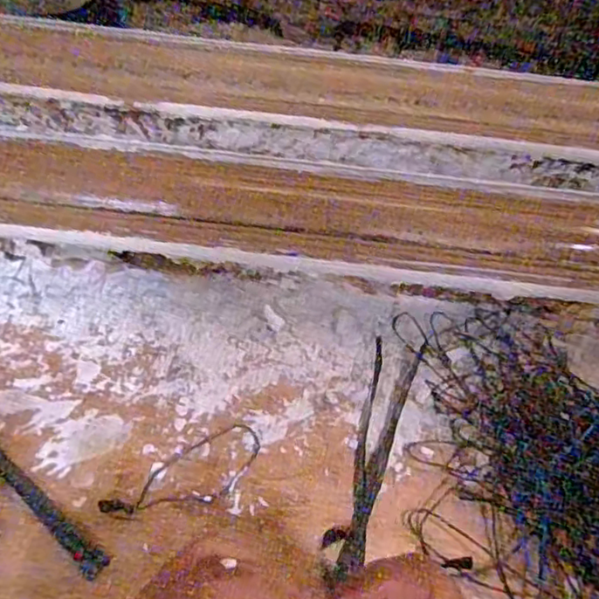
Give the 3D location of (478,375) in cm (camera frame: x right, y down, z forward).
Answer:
(13.5, 5.7, 45.6)

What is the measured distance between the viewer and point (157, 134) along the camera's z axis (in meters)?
0.62

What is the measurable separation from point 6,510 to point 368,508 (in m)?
0.23

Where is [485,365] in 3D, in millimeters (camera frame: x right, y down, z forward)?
(142, 50, 462)

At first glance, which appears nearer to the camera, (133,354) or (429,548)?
(429,548)

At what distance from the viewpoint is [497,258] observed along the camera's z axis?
48.5cm

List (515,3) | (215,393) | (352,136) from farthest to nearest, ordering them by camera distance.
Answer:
(515,3)
(352,136)
(215,393)

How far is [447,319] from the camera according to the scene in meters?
0.49

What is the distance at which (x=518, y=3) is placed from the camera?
1357 millimetres

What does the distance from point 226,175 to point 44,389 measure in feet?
0.73

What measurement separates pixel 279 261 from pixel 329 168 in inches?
5.09

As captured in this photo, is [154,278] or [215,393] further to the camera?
[154,278]

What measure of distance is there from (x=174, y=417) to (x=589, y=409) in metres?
0.30

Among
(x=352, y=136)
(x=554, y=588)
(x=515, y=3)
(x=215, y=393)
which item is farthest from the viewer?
(x=515, y=3)

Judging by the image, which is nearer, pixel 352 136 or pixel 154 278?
pixel 154 278

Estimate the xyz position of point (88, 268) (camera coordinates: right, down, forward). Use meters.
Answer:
(-0.177, -0.026, 0.507)

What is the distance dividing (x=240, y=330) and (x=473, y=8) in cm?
120.5

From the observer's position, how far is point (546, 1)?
1353 mm

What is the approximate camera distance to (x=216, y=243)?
1.572 feet

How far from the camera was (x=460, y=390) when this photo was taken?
44.7 cm

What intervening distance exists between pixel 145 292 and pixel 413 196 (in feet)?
0.78

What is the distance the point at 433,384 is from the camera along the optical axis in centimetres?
45.0

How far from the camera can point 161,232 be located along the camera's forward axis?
1.572 ft
